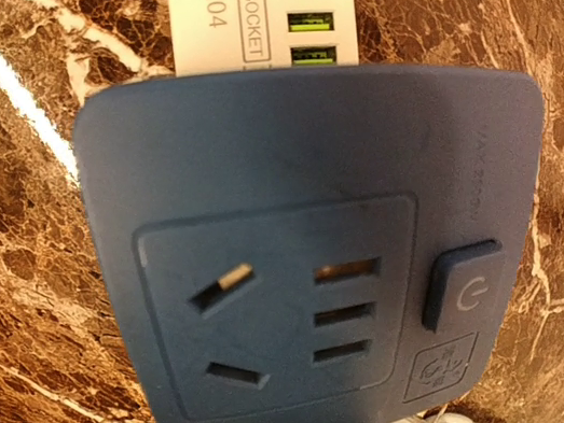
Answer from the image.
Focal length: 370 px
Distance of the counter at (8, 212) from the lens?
~11.9 cm
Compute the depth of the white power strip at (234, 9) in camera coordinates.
~8.2 cm
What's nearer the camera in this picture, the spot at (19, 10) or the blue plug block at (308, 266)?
the blue plug block at (308, 266)
